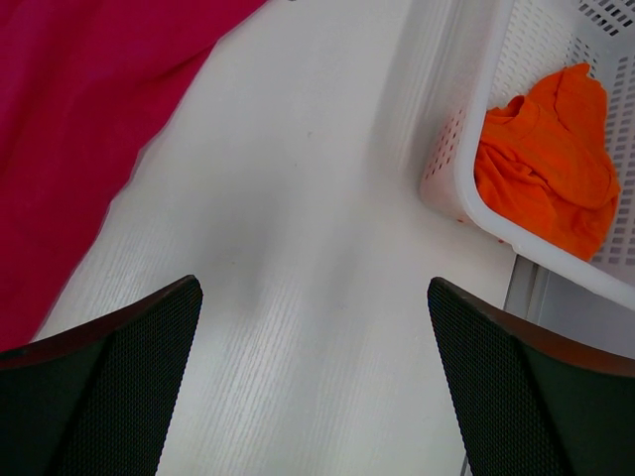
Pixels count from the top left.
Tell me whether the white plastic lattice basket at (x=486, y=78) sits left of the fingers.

no

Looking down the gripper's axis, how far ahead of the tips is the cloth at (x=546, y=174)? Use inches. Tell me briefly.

Estimated 6.3 in.

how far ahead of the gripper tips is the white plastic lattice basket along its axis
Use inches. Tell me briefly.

6.2 in from the fingertips.

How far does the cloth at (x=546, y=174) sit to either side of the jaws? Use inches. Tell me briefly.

Probably 7.4 in right.

